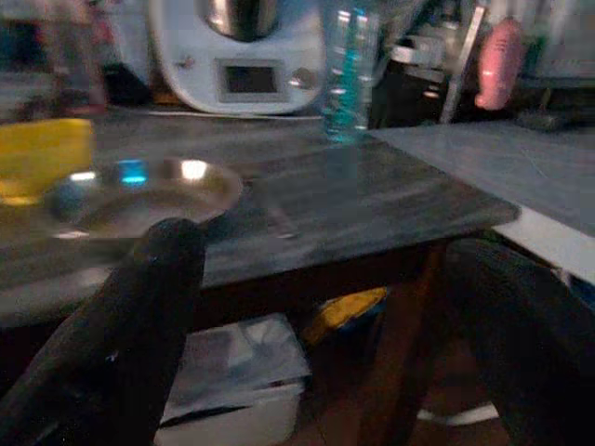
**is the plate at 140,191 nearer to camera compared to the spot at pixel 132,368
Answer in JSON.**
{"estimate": false}

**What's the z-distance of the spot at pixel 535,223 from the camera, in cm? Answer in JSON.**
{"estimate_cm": 40.0}

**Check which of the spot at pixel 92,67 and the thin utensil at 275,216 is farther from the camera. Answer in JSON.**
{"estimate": "spot at pixel 92,67"}

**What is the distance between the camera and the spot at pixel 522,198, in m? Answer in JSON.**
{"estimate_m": 0.410}

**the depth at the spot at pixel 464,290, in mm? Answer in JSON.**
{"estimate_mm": 91}

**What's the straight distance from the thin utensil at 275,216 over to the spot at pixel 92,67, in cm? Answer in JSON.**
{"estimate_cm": 51.3}

